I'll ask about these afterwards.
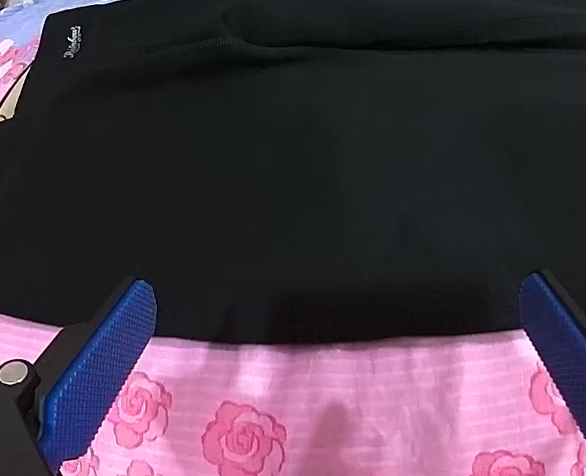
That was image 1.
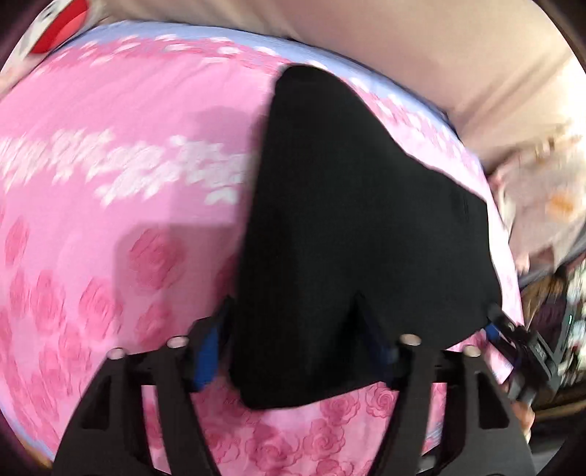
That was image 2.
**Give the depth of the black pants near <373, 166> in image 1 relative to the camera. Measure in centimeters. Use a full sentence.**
Relative to the camera, the black pants near <373, 166> in image 1 sits at a depth of 22.9 cm.

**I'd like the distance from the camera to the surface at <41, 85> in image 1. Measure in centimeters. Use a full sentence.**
The picture puts the surface at <41, 85> in image 1 at a depth of 36.0 cm.

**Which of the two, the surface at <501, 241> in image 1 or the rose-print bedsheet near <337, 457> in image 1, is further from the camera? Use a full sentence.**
In terms of distance to the camera, between the surface at <501, 241> in image 1 and the rose-print bedsheet near <337, 457> in image 1 the larger belongs to the surface at <501, 241> in image 1.

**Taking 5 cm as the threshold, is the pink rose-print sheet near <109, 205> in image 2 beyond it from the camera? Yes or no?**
Yes

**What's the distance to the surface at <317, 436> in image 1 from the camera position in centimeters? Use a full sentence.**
The surface at <317, 436> in image 1 has a depth from the camera of 17.3 cm.

